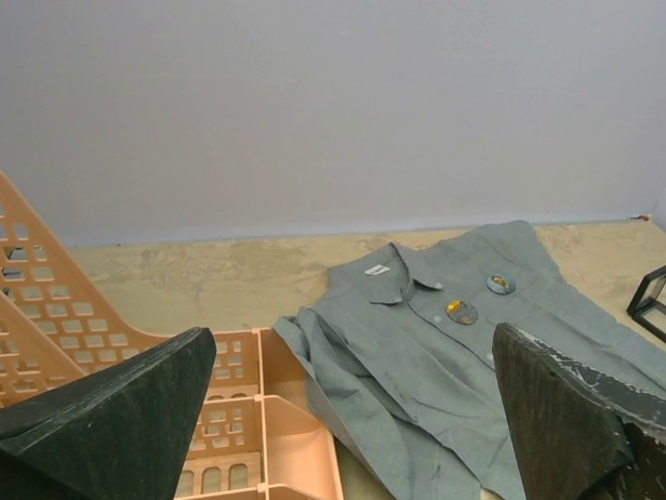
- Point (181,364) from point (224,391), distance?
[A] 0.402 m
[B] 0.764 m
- A
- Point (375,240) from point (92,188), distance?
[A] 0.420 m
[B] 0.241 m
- A
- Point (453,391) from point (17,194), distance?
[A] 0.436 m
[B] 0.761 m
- A
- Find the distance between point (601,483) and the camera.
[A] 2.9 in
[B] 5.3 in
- A
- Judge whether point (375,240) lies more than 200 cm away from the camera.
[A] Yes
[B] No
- B
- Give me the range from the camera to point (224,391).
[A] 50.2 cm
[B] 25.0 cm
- A
